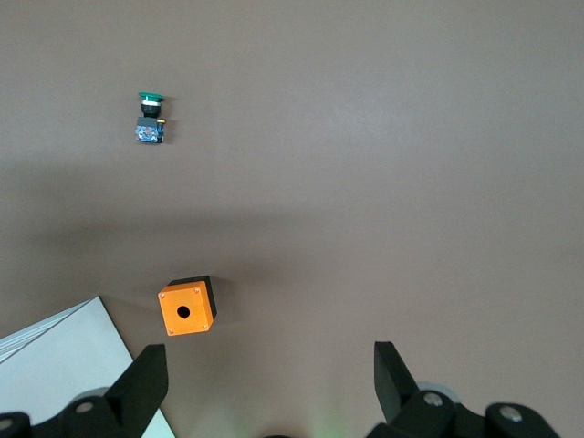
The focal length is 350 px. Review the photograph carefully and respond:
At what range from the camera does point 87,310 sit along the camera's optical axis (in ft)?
1.955

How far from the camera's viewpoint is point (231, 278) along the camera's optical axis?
637 millimetres

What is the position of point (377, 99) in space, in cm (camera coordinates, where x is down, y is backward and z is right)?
(-19.8, -57.9, 13.7)

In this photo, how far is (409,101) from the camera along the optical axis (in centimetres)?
57.9

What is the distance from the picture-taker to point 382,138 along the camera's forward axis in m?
0.590

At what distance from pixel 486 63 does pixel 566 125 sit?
6.67 inches

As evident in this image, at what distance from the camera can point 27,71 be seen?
583 mm

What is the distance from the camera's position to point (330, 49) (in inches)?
22.35

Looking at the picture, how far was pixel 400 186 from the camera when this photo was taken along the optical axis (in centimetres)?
60.3

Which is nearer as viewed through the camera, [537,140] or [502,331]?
[537,140]

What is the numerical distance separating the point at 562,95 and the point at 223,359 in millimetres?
745

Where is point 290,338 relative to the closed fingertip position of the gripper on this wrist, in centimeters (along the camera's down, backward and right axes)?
(15.8, -49.0, 0.4)

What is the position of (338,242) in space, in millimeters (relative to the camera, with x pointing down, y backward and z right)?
(38, -621, 78)

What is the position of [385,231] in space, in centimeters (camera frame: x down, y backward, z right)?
(1.9, -61.6, 15.9)

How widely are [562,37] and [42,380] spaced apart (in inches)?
36.07

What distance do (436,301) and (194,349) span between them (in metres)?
0.455

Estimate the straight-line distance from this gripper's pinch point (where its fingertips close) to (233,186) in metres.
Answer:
0.470

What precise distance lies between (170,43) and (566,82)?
64.6cm

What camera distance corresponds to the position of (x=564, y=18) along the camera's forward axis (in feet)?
1.809

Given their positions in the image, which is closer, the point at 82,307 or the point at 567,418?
the point at 82,307

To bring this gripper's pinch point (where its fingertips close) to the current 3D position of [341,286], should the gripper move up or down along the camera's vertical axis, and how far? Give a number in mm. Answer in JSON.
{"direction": "down", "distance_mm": 58}

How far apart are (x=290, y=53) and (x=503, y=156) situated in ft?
1.292

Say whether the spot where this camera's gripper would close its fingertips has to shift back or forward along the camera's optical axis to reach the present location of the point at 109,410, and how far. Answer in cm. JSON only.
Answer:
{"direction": "back", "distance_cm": 6.0}

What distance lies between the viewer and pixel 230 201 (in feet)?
2.012
